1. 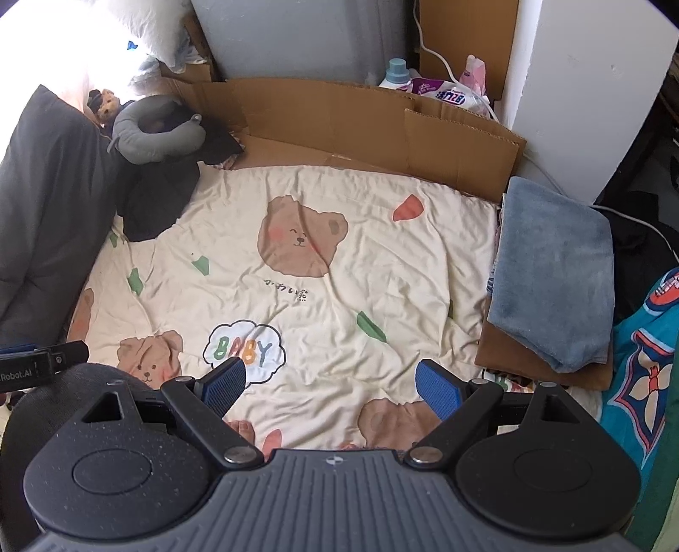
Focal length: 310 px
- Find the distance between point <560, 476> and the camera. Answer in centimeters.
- 4.2 cm
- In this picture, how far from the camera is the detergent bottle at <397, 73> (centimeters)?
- 60.0 cm
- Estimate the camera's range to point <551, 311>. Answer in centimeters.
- 39.7 cm
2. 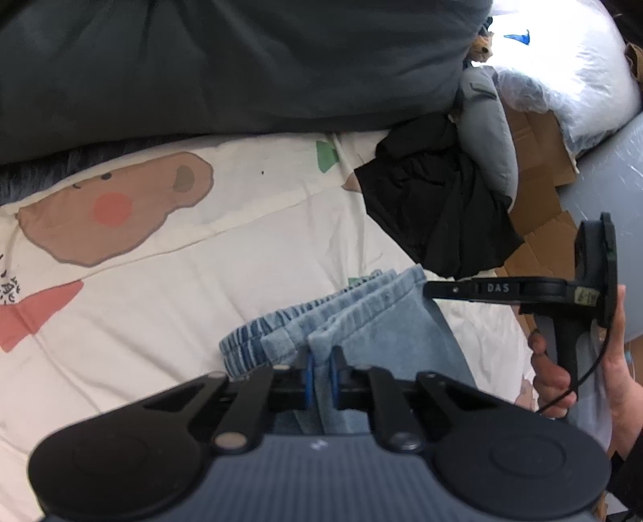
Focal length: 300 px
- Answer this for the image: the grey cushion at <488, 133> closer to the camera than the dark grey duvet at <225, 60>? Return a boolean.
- false
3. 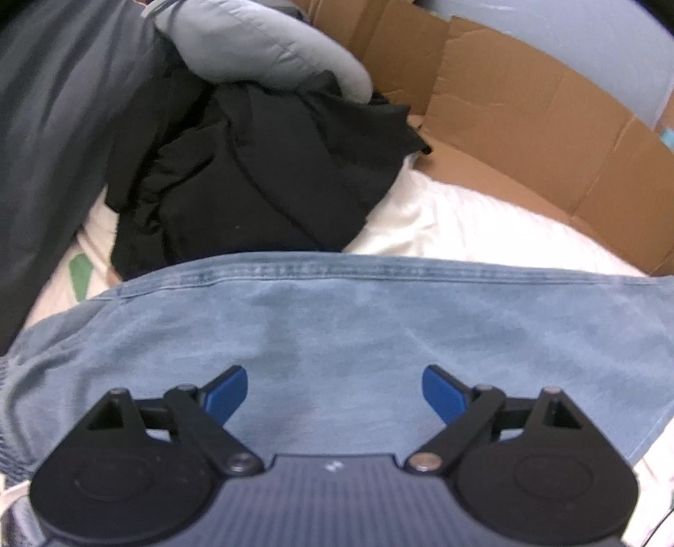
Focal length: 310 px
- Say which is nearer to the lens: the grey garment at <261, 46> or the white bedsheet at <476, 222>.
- the grey garment
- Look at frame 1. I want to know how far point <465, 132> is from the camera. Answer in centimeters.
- 51.8 cm
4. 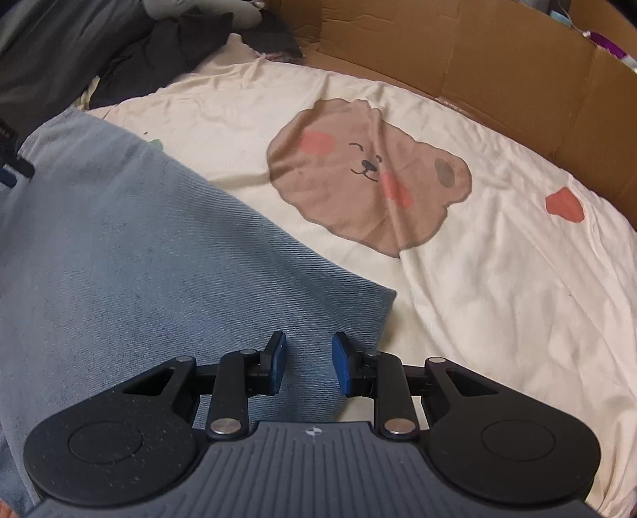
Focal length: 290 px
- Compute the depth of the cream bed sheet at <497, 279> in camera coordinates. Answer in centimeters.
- 19.4 cm
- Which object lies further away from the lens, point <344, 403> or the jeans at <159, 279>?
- the jeans at <159, 279>
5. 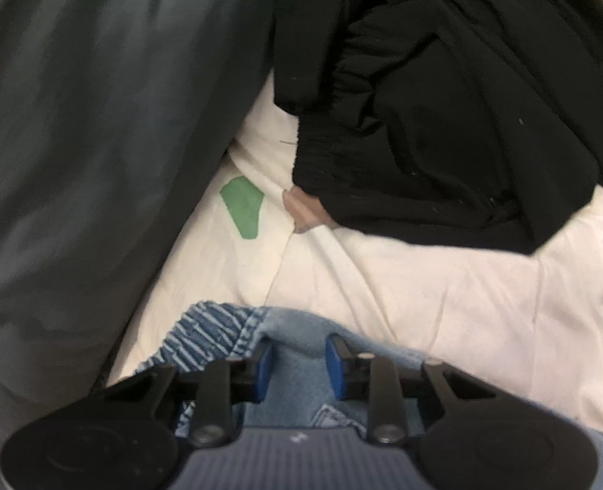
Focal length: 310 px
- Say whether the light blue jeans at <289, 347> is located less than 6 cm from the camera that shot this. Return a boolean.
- false
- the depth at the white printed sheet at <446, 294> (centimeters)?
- 12.3 cm
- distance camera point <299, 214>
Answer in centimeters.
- 16.8 cm
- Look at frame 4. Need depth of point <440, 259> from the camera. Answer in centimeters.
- 20.2 cm
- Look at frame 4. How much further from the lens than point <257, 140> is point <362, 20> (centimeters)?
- 12.1 cm
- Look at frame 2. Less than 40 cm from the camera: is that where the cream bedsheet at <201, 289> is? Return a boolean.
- true
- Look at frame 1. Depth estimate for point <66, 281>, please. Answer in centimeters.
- 64.7 cm
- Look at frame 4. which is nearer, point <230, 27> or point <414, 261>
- point <414, 261>
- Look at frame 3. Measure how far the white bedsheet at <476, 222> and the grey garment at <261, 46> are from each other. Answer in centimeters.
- 26.5 cm
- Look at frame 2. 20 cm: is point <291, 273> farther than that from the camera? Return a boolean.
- true
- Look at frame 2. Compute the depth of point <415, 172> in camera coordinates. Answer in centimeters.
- 36.7 cm
